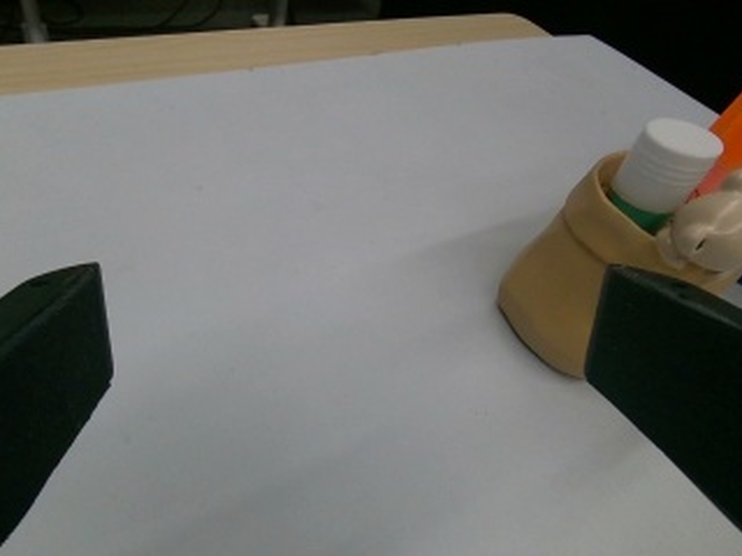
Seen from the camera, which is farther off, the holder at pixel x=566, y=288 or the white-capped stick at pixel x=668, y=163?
The holder is the farther one.
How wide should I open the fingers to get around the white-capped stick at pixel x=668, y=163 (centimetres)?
roughly 2.5 cm
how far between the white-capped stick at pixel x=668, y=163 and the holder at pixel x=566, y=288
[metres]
Close to 0.060 m.
